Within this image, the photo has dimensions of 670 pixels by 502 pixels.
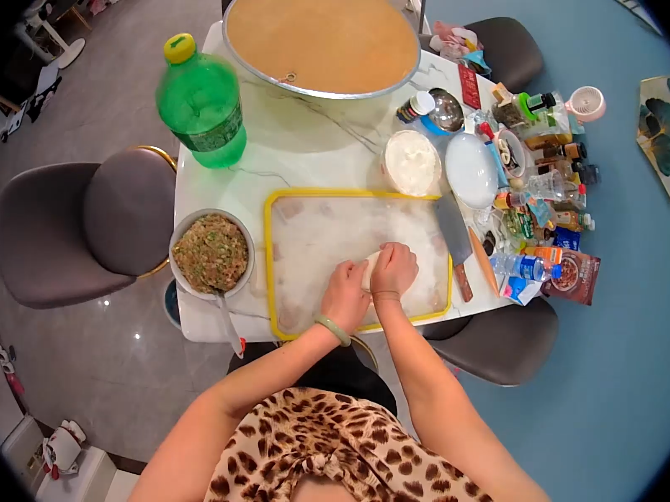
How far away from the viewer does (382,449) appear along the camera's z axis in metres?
0.200

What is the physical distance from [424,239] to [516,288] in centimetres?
38.2

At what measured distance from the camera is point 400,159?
47.6cm

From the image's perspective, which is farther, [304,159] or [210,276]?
[304,159]

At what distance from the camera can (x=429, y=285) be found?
58.1 cm

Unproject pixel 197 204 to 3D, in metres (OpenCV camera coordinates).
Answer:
(-0.269, -0.091, 0.446)

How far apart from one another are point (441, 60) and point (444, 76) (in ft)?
0.221

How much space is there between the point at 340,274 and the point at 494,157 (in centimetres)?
55.2

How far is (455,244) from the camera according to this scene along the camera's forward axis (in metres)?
0.595

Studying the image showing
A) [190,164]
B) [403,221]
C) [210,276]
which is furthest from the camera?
[403,221]

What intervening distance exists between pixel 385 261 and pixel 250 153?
13.12 inches

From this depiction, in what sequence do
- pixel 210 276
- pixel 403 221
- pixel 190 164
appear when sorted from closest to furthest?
1. pixel 210 276
2. pixel 190 164
3. pixel 403 221

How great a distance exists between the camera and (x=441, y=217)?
0.573 m

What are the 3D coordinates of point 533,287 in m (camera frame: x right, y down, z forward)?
(0.605, 0.114, 0.609)

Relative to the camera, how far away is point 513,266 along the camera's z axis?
57.0 centimetres

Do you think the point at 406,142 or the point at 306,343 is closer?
the point at 306,343

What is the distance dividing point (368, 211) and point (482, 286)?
40.8 centimetres

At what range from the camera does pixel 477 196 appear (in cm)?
60.4

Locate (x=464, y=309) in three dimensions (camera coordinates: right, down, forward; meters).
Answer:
(0.366, 0.167, 0.647)

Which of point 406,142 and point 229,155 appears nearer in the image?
point 229,155

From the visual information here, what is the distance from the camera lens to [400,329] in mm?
404

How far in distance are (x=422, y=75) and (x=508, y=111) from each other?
1.101 feet

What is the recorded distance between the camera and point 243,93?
0.434 meters
